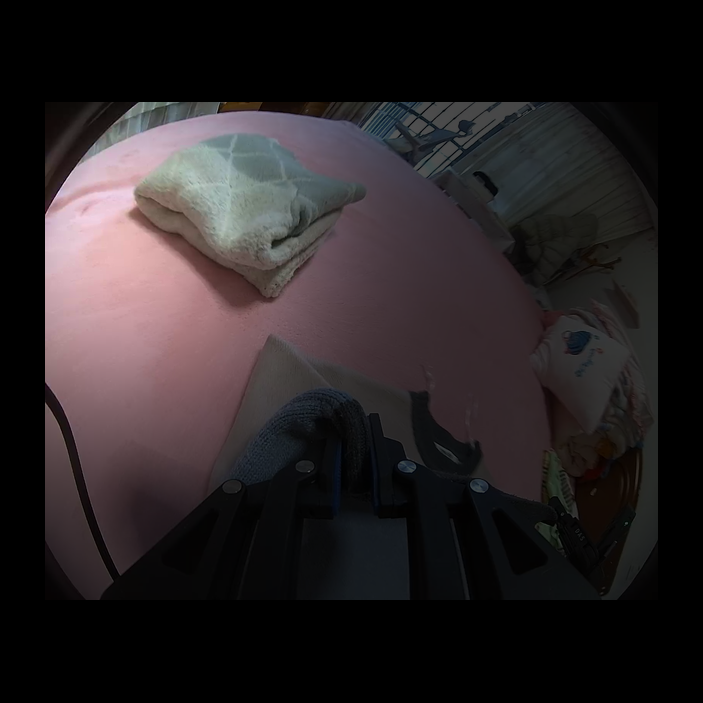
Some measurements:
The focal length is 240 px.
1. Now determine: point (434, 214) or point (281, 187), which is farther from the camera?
point (434, 214)
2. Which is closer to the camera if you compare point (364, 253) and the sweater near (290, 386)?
the sweater near (290, 386)
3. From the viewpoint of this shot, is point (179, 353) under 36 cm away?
yes
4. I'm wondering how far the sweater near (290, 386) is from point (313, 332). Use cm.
~6.7 cm
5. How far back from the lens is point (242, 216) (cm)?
~15.8 cm
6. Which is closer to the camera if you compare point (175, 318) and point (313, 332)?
point (175, 318)
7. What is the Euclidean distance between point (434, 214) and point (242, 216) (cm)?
~67.2 cm
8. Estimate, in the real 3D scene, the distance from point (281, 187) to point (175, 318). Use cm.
~15.6 cm
